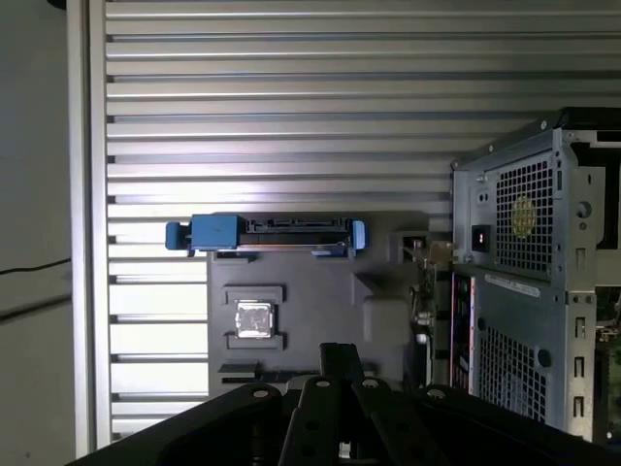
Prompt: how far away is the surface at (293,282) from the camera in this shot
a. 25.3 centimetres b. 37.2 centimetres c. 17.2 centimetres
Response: b.

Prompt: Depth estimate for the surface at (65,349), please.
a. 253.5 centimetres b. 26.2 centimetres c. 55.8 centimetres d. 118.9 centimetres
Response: d.

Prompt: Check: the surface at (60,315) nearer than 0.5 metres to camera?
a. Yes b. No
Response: b.

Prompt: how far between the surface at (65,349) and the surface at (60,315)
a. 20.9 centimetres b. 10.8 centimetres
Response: b.

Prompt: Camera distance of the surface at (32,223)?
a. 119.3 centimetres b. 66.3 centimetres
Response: a.

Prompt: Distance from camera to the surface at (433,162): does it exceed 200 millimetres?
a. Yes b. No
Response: a.

